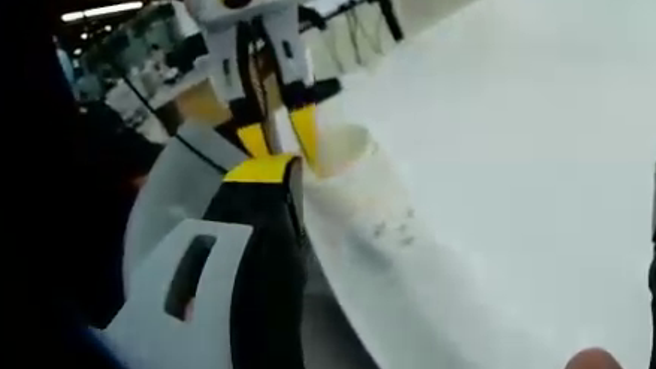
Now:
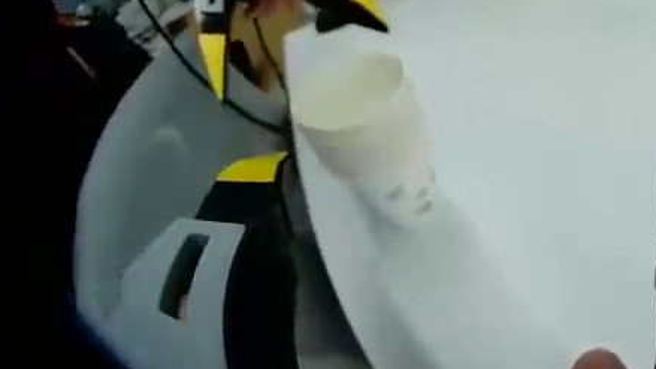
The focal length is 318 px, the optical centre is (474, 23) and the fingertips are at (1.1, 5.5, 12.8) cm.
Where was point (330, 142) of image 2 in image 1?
[327, 194]
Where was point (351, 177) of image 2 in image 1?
[346, 219]
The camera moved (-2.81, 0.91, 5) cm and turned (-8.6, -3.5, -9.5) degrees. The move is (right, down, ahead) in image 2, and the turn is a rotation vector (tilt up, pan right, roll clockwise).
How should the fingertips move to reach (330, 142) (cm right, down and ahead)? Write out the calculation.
Match in image 1: (327, 194)
Lens distortion: too large to triangulate
Estimated depth ≈ 14.3 cm
Right of the camera ≈ -7.4 cm
Down from the camera ≈ 6.1 cm
Offset = (right, down, depth) − fingertips = (-7.4, 6.1, 14.3) − (1.1, 5.5, 12.8) = (-8.5, 0.6, 1.5) cm
Would the fingertips close on that exact spot? no
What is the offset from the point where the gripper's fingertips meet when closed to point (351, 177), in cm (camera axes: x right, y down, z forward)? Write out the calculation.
Match in image 1: (346, 219)
Lens distortion: too large to triangulate
Estimated depth ≈ 15.4 cm
Right of the camera ≈ -6.9 cm
Down from the camera ≈ 8.6 cm
Offset = (right, down, depth) − fingertips = (-6.9, 8.6, 15.4) − (1.1, 5.5, 12.8) = (-8.0, 3.1, 2.6) cm
Would the fingertips close on that exact spot? no
